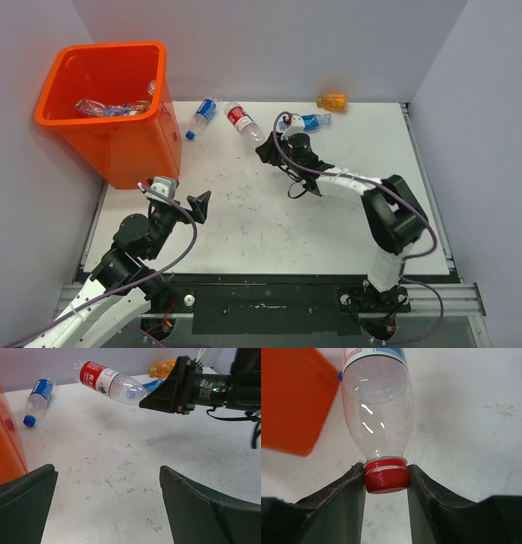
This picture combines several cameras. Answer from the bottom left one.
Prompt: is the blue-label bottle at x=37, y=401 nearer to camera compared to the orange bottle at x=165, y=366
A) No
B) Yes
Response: B)

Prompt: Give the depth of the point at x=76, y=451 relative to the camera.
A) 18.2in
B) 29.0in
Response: A)

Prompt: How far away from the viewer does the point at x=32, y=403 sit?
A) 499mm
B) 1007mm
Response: A)

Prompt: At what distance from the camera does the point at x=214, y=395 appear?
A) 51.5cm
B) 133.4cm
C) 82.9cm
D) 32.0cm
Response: D)

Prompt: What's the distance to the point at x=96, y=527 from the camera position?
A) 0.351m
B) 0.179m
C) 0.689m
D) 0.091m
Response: A)

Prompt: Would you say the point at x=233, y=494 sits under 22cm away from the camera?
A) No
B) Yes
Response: A)

